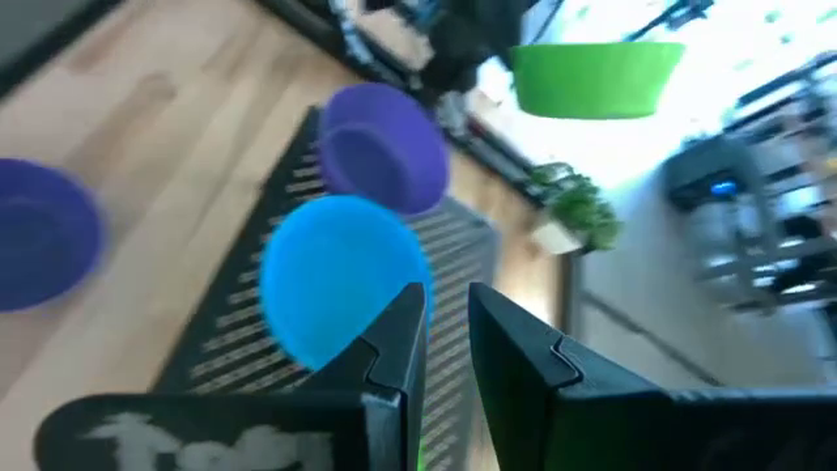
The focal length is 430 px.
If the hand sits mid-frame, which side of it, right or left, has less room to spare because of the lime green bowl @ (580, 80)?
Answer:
right
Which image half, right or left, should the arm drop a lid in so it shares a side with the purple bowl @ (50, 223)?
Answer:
left
